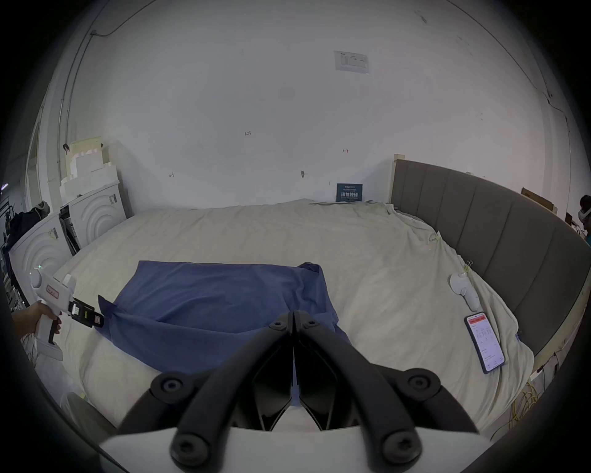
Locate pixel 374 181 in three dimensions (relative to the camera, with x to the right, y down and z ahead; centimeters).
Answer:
(52.5, -37.2, 106.3)

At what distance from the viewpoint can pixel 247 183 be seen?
1.093 meters

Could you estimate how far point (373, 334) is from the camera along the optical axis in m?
0.292

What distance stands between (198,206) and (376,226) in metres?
1.187

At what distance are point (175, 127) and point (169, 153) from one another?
0.200 metres

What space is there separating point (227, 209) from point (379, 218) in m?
0.860

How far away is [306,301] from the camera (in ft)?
1.196

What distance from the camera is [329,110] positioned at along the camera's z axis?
34.35 inches

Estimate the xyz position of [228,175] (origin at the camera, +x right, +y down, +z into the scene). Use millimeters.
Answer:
(-451, -409, 1066)

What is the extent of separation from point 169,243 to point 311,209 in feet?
2.357

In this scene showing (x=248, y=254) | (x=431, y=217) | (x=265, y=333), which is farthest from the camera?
(x=431, y=217)

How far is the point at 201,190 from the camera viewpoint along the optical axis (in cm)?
110.9

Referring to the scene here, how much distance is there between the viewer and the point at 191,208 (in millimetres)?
1171

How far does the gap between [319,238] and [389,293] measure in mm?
320

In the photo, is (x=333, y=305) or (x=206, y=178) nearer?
(x=333, y=305)

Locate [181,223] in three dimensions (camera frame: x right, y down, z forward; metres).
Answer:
(-0.638, -0.077, 0.837)

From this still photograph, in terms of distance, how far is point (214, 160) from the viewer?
101.8 centimetres

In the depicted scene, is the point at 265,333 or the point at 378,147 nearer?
the point at 265,333

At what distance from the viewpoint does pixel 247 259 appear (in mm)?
530

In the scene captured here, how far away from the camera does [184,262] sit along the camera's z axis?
49.1cm

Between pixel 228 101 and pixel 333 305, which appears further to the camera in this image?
pixel 228 101

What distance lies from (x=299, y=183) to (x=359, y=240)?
64.0 centimetres

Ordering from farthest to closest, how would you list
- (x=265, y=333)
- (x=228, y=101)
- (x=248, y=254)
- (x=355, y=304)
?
1. (x=228, y=101)
2. (x=248, y=254)
3. (x=355, y=304)
4. (x=265, y=333)
